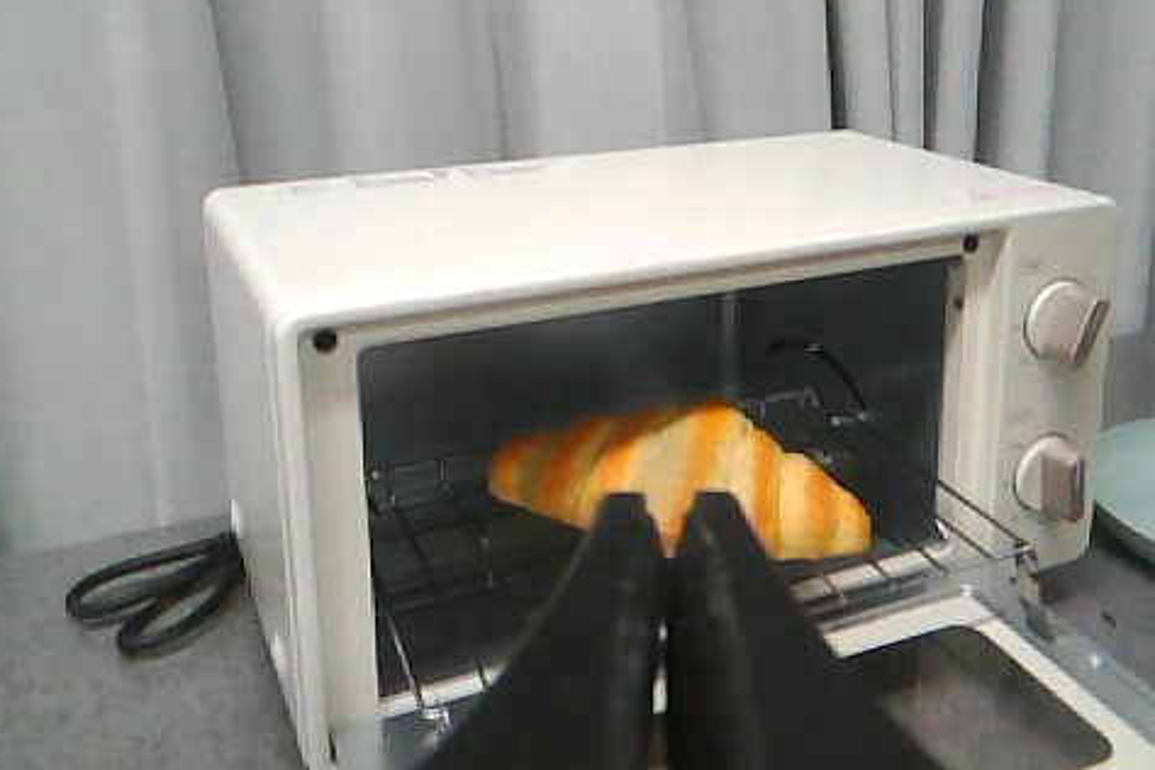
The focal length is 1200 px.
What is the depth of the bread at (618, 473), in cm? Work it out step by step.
Real size: about 14.5 cm
Edges: (491, 468), (836, 483)
Size in pixels = sqrt((836 - 491)^2 + (483 - 468)^2) = 345 px
Distance = focal length * real size / size in pixels = 1200 * 14.5 / 345 = 50.4 cm
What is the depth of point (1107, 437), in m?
0.701
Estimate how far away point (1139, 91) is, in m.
0.927
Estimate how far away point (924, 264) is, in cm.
56.0
